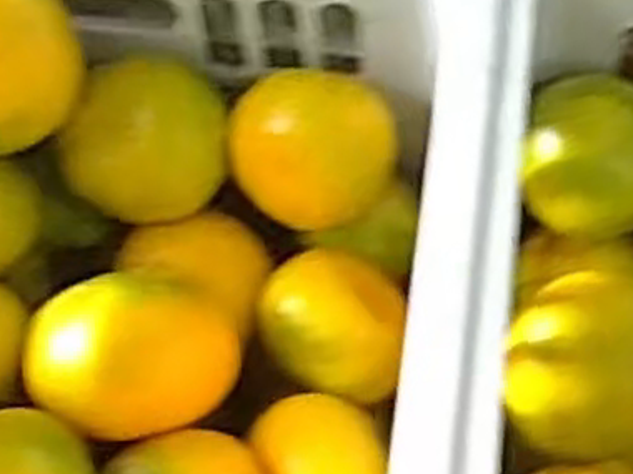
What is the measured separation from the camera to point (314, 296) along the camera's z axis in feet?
1.535

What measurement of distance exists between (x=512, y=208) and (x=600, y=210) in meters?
0.086

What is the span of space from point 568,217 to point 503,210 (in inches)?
3.33

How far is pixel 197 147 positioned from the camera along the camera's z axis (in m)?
0.475

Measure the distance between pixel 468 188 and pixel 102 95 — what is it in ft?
0.547

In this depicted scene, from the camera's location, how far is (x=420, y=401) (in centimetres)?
34.3

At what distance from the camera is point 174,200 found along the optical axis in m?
0.478

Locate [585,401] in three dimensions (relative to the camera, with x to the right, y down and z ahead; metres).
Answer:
(0.091, 0.056, 0.411)

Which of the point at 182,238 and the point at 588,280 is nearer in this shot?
the point at 588,280

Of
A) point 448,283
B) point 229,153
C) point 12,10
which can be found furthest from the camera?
point 229,153

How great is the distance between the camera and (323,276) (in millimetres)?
477

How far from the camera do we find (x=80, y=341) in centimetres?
42.5

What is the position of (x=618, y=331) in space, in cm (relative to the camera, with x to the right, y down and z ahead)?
(10.2, 3.2, 41.0)

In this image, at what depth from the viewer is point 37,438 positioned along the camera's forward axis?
0.403 m

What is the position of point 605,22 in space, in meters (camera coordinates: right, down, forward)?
(0.107, -0.079, 0.449)

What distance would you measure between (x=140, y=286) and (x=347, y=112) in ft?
0.339

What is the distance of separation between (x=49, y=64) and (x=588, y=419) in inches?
9.15

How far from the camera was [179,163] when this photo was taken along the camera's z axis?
0.472 metres

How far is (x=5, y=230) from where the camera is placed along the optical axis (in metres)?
0.477

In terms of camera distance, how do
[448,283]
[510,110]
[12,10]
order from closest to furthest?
[448,283] < [510,110] < [12,10]

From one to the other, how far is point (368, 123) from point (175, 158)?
0.076 meters

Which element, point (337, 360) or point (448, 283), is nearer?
point (448, 283)

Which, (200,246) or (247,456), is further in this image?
(200,246)
